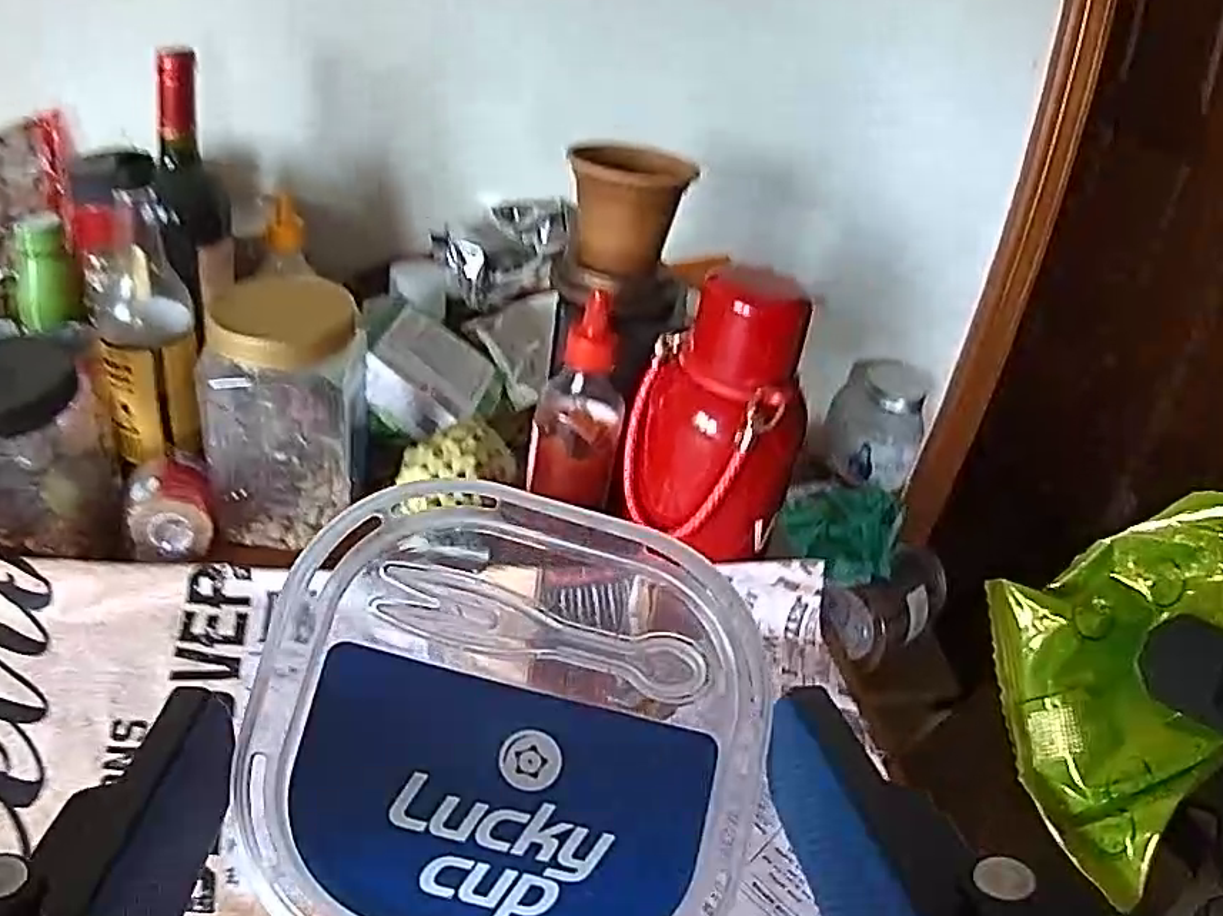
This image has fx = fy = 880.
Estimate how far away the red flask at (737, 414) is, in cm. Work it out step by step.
Real span ≈ 10.5 cm
Endpoints: (639, 382), (804, 437)
Span in pixels = √((804 - 639)² + (437 - 382)²) = 174 px
Distance = focal length · real span / span in pixels = 880 · 10.5 / 174 = 53.1 cm
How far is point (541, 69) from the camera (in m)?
0.68
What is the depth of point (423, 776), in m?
0.11
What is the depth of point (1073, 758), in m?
0.14
